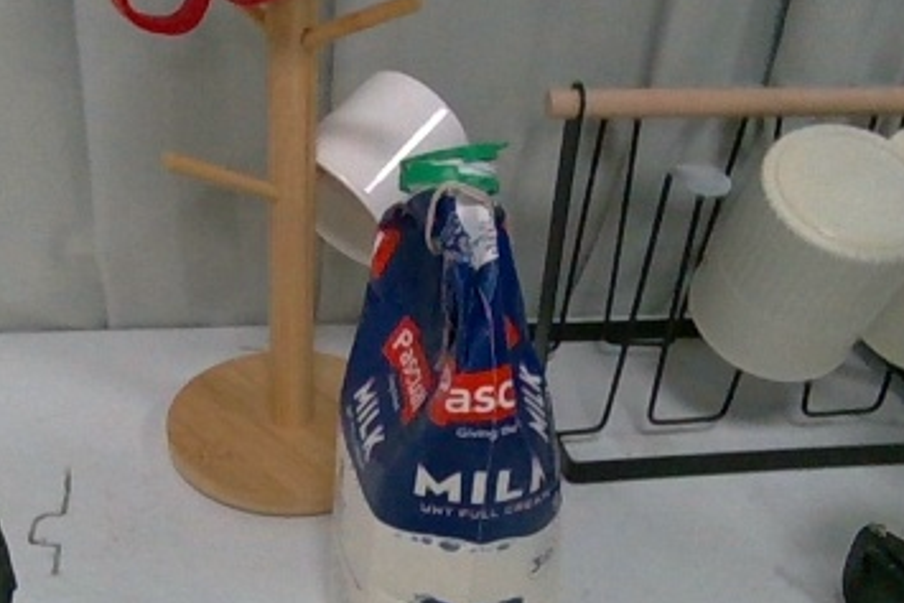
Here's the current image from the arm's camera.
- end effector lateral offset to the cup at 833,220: 8.0 inches right
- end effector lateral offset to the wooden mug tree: 1.5 inches left
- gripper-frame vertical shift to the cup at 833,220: 4.0 inches down
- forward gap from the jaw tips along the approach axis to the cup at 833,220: 11.8 inches
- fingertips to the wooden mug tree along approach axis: 13.7 inches
